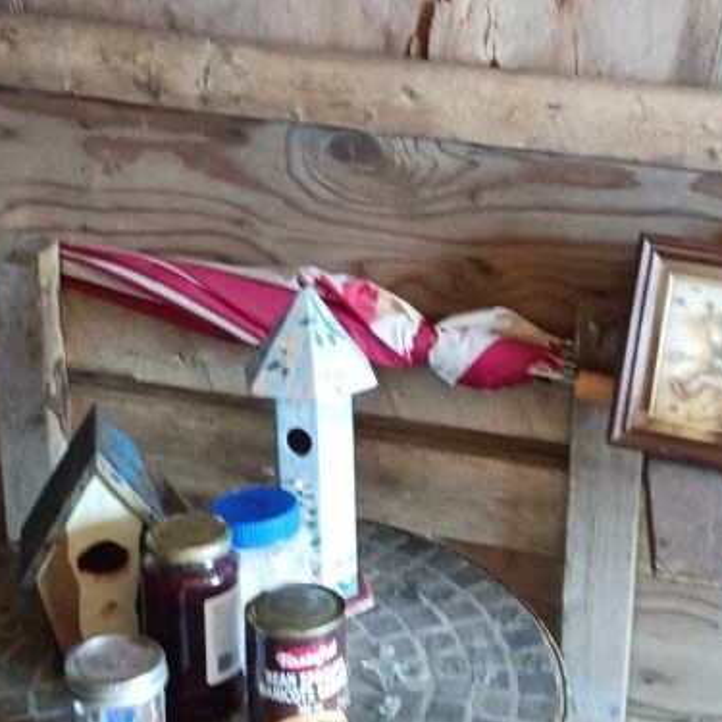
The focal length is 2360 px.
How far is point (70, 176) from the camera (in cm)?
260.2
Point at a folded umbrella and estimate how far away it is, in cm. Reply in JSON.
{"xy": [343, 295], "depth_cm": 248.6}
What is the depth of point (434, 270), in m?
2.52
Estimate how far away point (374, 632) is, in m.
2.40
